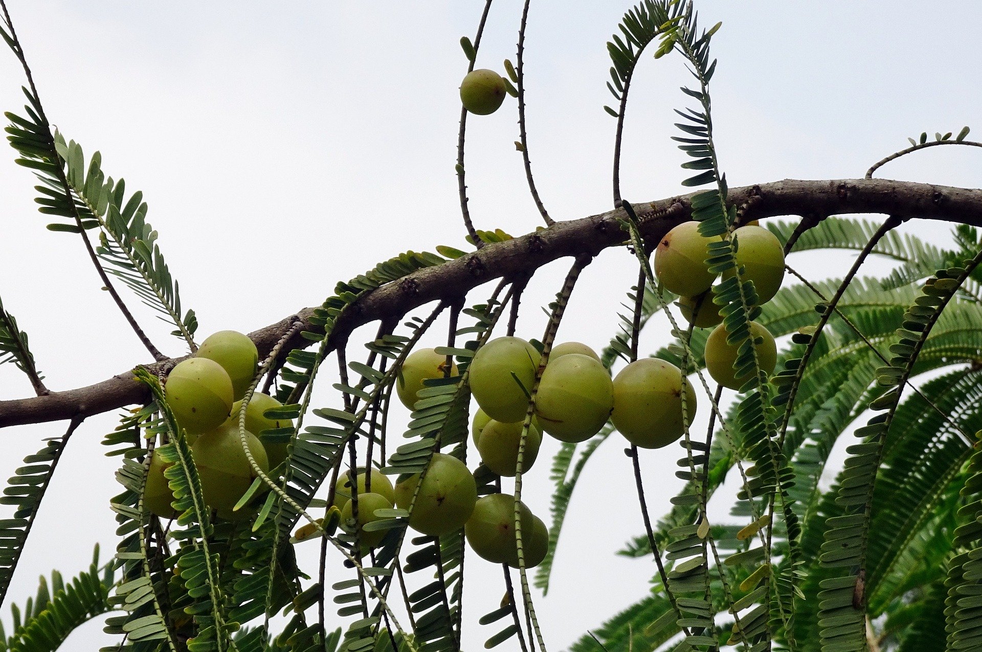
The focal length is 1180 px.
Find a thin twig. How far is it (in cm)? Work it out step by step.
Position in the image: (650, 531)
Edge pixels: (630, 447), (687, 635)
Size in pixels = √((687 - 630)² + (635 - 447)²) = 196 px
Actual size ≈ 6.7 cm
Depth = focal length · actual size / size in pixels = 1180 · 6.7 / 196 = 40.3 cm
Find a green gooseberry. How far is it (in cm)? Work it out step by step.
Position in the image: (227, 466)
Edge pixels: (222, 517), (231, 423)
Size in pixels = √((231 - 222)² + (517 - 423)²) = 94 px
Actual size ≈ 3.1 cm
Depth = focal length · actual size / size in pixels = 1180 · 3.1 / 94 = 38.9 cm
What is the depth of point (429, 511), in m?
0.384
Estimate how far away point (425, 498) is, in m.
0.383
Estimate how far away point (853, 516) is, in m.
0.386
